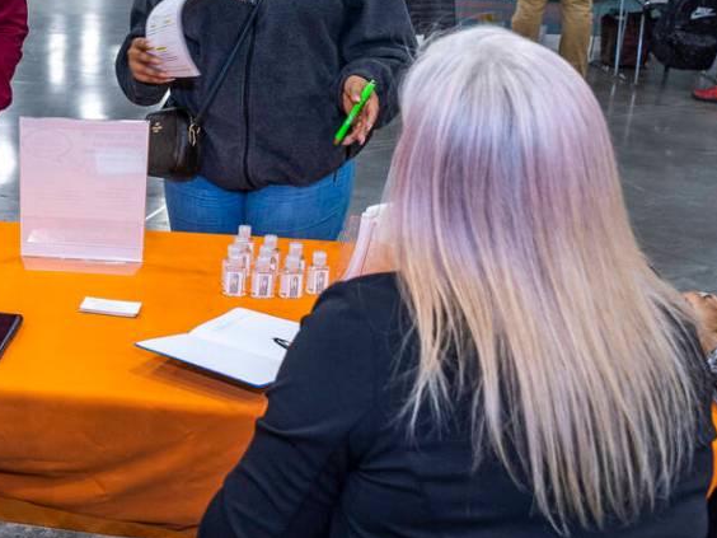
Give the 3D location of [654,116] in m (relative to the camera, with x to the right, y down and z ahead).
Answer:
(1.54, -0.81, 6.05)

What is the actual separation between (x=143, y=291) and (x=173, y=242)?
0.25m

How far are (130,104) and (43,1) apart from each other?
2755 mm

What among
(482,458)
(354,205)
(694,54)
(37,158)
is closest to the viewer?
(482,458)

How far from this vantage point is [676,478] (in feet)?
3.72

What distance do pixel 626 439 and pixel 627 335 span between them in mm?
99

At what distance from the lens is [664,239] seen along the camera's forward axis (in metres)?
4.41

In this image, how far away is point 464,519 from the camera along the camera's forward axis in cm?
107

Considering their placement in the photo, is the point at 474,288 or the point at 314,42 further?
the point at 314,42

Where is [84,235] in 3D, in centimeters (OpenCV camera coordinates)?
(-50, -6, 200)

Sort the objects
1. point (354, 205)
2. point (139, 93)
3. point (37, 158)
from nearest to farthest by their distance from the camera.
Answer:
point (37, 158) → point (139, 93) → point (354, 205)

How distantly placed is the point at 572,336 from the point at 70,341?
0.92m

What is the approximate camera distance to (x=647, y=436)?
1102mm

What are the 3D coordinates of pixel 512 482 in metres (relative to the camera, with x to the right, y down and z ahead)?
(0.14, 0.19, 1.06)

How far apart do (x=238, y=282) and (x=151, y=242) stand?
0.30m

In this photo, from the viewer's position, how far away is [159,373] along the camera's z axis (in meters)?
1.65

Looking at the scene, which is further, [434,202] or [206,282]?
[206,282]

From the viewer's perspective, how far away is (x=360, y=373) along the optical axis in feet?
3.51

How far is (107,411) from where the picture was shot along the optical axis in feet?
5.16

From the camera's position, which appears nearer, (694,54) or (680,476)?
(680,476)

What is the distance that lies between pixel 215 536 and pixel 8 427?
0.54 meters

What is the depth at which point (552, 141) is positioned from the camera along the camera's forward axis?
1.06 meters

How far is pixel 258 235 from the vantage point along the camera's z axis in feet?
7.56
